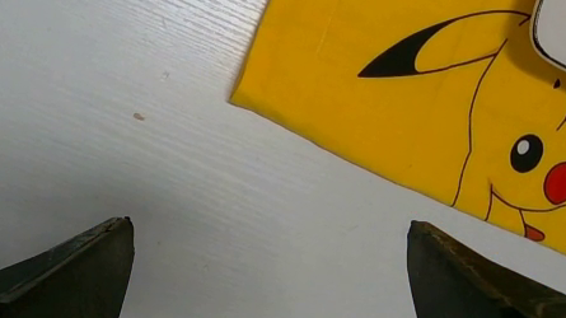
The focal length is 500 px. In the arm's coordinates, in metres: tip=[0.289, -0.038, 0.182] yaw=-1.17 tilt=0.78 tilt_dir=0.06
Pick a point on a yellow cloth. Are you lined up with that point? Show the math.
Yellow cloth: pixel (392, 55)
Going straight down, the gripper lands at: (193, 161)
Offset right in the image ~ 0.131 m
Offset up in the image ~ 0.066 m
Image right, in the arm's axes = (cos(yaw), sin(yaw)) = (cos(-1.17), sin(-1.17)) = (0.390, -0.921)
Image up, in the arm's axes = (-sin(yaw), cos(yaw)) = (0.921, 0.390)
Move = offset right * image right + offset up * image up = 0.131 * (0.390, -0.921) + 0.066 * (0.921, 0.390) = (0.112, -0.095) m
New position = tip + move = (0.289, -0.038) + (0.112, -0.095) = (0.401, -0.133) m
Distance to move = sqrt(0.112**2 + (-0.095)**2) = 0.147 m
Lined up (within 0.02 m)? 0.147 >= 0.02, so no
